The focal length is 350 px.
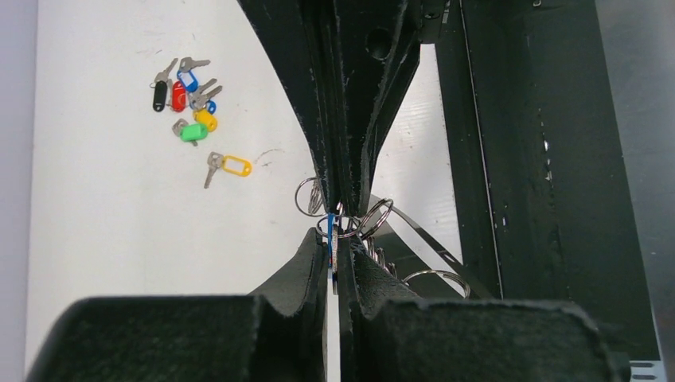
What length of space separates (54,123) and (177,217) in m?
0.321

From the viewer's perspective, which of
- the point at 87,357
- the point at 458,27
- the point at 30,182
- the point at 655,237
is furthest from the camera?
the point at 30,182

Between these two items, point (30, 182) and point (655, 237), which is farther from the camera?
point (30, 182)

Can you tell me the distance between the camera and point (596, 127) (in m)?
0.350

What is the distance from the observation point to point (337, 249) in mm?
112

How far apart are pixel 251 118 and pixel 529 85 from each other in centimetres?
34.4

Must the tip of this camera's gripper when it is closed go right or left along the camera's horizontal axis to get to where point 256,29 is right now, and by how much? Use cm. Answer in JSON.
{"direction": "left", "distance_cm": 2.4}

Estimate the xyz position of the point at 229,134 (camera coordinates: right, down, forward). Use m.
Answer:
(-0.157, -0.083, 0.483)

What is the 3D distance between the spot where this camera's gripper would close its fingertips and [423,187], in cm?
26.7

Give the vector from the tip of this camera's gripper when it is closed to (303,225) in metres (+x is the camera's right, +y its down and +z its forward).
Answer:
(-0.046, 0.021, 0.288)

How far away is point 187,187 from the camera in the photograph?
1.629 feet

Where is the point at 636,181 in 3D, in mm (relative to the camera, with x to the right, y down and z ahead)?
(291, -12, 337)

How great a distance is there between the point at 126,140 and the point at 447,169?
0.487 metres

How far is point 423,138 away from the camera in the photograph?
1.322ft

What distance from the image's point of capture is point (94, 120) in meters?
0.565

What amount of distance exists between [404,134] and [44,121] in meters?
0.632

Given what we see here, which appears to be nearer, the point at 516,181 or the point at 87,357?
the point at 87,357

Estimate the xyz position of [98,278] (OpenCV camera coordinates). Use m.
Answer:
(-0.380, 0.132, 0.532)

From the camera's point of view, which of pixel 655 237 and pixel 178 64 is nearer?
pixel 655 237

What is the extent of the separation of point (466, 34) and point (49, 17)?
0.726 meters

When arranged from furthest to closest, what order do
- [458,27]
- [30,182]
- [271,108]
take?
[30,182], [271,108], [458,27]

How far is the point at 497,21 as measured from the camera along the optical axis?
39.0 centimetres

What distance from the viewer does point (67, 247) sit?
0.558m

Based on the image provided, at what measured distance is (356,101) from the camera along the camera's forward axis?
0.112 meters

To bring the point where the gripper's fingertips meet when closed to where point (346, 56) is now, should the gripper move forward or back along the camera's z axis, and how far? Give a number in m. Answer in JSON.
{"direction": "back", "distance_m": 0.048}

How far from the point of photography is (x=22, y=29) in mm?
606

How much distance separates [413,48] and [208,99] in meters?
0.422
